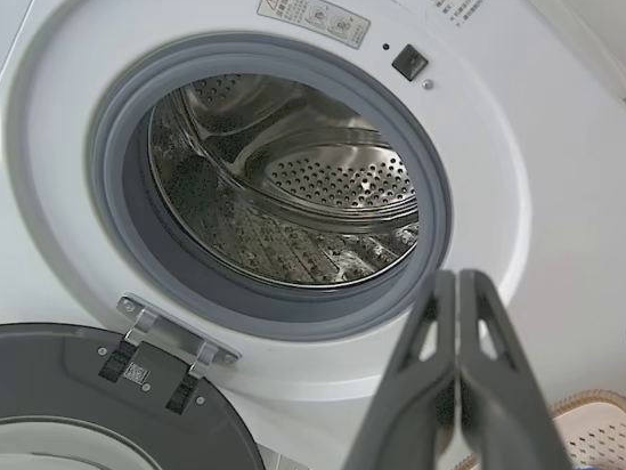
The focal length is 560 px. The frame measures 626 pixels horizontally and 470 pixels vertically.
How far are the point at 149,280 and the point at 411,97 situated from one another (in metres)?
0.353

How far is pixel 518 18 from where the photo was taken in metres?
0.391

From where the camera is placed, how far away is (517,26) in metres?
0.394

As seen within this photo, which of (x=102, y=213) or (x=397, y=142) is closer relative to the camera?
(x=397, y=142)

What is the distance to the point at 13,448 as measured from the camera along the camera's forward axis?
58.0 cm

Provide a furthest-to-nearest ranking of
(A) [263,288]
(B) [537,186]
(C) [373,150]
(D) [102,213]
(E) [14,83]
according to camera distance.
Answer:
1. (C) [373,150]
2. (A) [263,288]
3. (D) [102,213]
4. (E) [14,83]
5. (B) [537,186]

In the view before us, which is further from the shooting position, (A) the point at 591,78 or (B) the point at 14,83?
(B) the point at 14,83

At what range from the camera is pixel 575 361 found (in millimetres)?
573

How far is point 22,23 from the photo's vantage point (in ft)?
1.623

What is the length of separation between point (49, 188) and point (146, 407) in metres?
0.238

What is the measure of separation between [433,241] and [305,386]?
0.887ft

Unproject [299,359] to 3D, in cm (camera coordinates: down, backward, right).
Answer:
(14.7, -68.2, -1.5)

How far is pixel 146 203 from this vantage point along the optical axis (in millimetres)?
632

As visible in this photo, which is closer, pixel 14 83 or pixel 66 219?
pixel 14 83

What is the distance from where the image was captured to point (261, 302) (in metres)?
0.684

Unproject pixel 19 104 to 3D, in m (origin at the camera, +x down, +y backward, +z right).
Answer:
(-0.111, -0.550, -0.244)

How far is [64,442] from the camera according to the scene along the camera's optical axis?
1.957 feet

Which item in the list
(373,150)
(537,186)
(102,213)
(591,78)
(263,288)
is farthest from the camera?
(373,150)

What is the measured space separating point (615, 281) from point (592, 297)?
2.8 cm

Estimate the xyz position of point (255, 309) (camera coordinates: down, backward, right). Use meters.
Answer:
(0.085, -0.673, -0.063)

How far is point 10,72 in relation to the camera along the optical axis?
1.718 ft

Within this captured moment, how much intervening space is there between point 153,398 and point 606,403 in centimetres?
46.5
